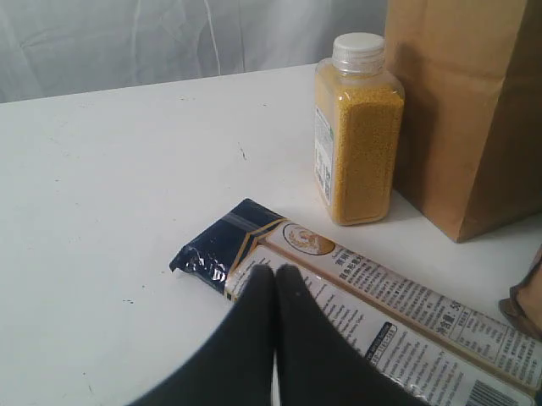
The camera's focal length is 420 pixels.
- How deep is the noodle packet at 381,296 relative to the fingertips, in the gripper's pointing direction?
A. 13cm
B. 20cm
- A
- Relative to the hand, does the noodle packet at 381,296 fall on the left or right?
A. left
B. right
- B
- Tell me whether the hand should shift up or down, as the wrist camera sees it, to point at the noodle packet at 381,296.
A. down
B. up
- A
